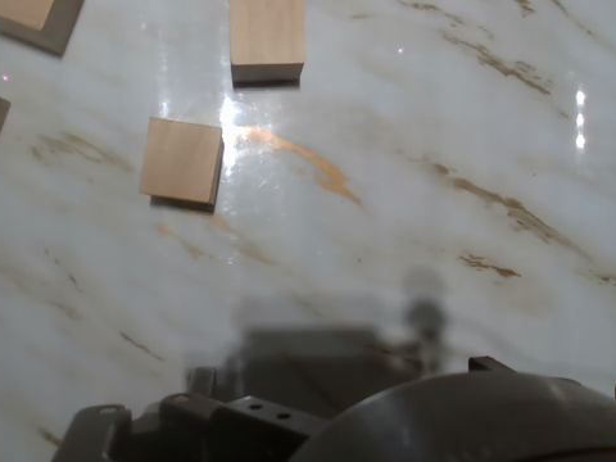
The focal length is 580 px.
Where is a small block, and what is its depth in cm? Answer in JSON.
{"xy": [265, 19], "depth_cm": 37.5}
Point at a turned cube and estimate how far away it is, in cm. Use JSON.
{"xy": [37, 21], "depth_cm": 37.5}
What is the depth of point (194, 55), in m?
0.423
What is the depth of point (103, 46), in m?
0.423
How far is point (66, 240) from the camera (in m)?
0.427
